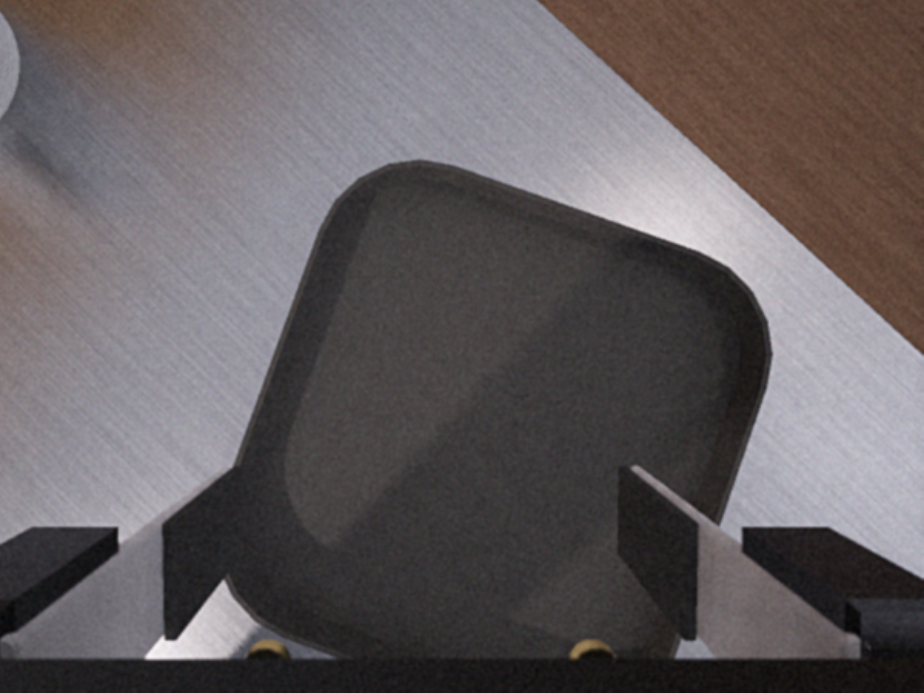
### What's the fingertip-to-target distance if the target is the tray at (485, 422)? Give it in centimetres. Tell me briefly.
10.7 centimetres from the fingertips.

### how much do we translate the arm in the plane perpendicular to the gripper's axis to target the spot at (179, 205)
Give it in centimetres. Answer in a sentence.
The offset is 12.2 centimetres to the left and 9.9 centimetres up.

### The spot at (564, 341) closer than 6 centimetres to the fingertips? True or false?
False.

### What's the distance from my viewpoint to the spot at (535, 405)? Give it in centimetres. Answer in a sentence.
The spot at (535, 405) sits about 21.5 centimetres away.

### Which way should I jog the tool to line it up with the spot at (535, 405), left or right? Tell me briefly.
Right, no doubt.

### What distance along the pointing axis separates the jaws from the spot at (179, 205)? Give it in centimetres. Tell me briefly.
About 11.4 centimetres, forward only.

